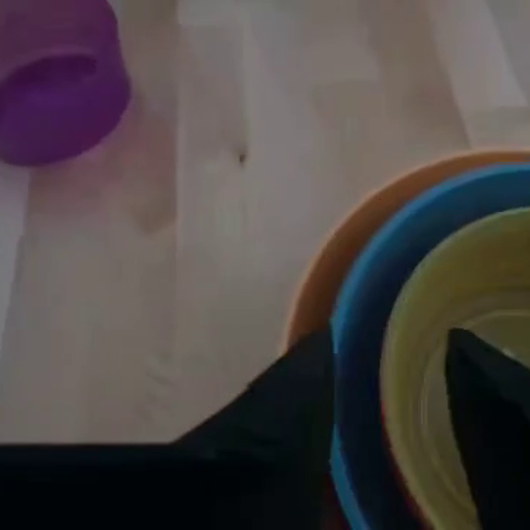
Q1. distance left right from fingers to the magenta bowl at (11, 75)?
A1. 224 mm to the left

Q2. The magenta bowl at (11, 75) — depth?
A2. approx. 307 mm

